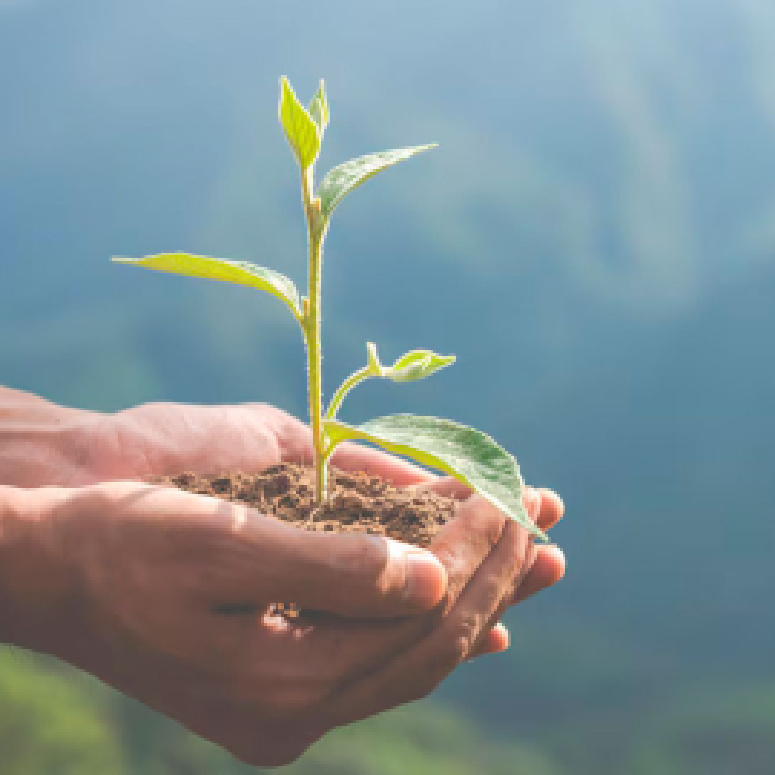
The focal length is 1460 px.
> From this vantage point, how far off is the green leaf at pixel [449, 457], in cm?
41.5 cm
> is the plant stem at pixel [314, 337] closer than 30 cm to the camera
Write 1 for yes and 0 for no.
0
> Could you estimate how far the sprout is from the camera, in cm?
45.2 cm
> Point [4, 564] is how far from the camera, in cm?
40.5 cm
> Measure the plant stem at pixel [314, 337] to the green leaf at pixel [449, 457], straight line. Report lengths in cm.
6.7 cm
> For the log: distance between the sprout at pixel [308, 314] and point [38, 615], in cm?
11.8 cm
